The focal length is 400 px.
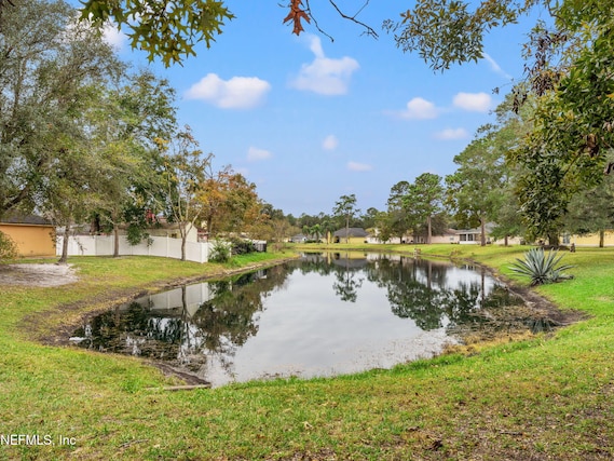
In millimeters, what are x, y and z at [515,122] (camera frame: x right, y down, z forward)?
(12512, -6485, 24257)

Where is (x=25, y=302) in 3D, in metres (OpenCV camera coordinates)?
(-8.67, 2.23, 12.21)

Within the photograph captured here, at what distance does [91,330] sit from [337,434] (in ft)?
32.9

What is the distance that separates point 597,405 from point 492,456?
75.3 inches

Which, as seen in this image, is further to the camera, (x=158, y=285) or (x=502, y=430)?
(x=158, y=285)

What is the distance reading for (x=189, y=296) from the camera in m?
19.5

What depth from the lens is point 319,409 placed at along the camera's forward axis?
16.1ft

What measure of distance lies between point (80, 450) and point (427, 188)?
231ft

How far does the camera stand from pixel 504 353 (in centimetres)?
834

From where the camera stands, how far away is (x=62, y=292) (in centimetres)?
1464

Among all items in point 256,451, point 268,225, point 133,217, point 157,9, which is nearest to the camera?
point 157,9

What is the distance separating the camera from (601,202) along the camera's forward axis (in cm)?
1995

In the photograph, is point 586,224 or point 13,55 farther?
point 586,224

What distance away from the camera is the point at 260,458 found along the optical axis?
352cm

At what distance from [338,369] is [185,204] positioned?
25243mm

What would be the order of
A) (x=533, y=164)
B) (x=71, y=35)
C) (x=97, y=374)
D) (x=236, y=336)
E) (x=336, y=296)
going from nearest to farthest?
1. (x=533, y=164)
2. (x=97, y=374)
3. (x=236, y=336)
4. (x=71, y=35)
5. (x=336, y=296)

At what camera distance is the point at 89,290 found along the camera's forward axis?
16.0m

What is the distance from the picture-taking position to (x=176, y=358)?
30.9ft

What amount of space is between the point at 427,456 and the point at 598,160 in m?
4.54

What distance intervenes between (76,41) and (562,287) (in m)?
20.8

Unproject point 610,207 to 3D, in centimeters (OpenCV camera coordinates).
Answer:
(1532, -114, 2045)

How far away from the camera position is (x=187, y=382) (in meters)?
7.49

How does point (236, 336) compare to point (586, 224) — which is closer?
point (236, 336)
